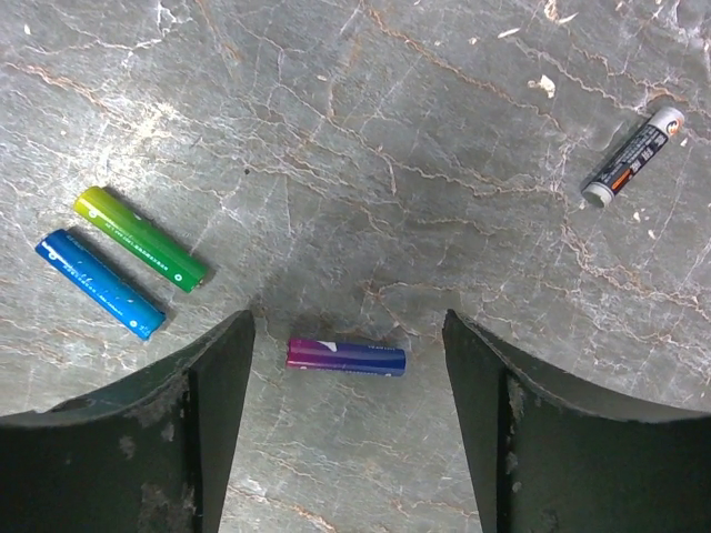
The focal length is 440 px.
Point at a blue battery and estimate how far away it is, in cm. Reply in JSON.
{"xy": [60, 249], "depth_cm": 13.0}
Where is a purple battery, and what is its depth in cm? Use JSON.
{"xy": [307, 354], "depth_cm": 15.1}
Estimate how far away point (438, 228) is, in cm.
15.8
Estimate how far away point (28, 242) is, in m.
0.137
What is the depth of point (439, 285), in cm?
16.3
